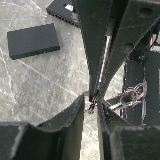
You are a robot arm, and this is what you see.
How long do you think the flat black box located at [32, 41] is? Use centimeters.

15.9 cm

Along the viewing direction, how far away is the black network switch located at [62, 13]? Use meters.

0.529 m

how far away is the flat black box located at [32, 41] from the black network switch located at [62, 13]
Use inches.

6.2 in

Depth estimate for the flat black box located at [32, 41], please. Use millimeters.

471 mm

